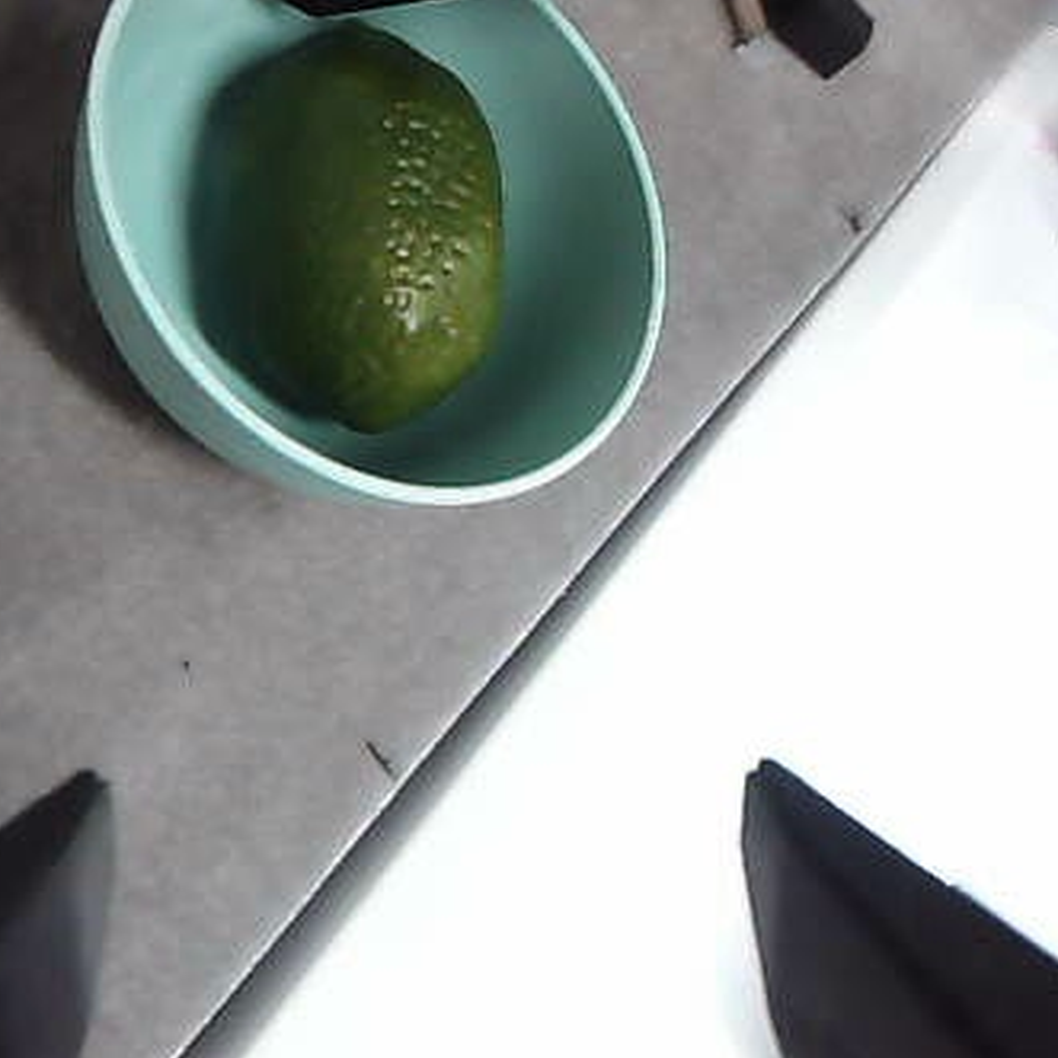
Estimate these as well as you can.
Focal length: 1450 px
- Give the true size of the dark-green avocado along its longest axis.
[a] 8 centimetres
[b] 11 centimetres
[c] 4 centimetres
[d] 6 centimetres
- [a] 8 centimetres
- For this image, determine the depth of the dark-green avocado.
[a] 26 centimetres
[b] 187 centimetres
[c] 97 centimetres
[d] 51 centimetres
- [a] 26 centimetres
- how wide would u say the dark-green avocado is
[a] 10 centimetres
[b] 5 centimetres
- [b] 5 centimetres
